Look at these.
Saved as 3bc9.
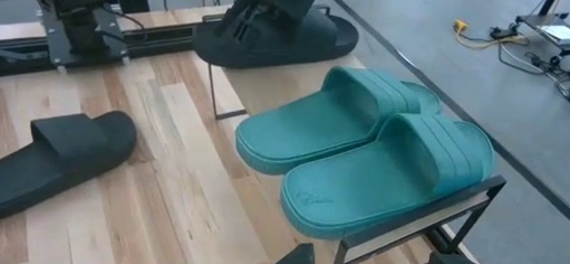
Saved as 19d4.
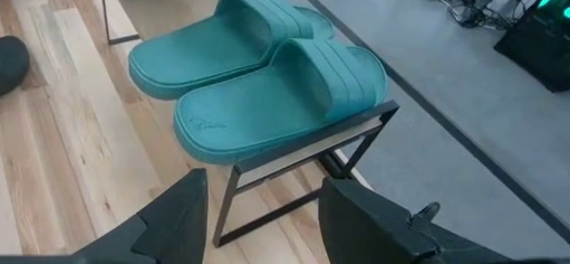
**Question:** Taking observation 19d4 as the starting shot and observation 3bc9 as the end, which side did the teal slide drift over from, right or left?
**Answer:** left

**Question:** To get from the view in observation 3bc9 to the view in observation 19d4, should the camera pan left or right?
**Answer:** right

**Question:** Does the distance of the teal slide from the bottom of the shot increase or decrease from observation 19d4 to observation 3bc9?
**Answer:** decrease

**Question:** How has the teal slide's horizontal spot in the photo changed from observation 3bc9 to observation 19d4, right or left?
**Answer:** left

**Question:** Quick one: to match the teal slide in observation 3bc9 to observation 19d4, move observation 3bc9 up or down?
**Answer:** up

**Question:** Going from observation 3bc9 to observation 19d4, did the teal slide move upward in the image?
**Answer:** yes

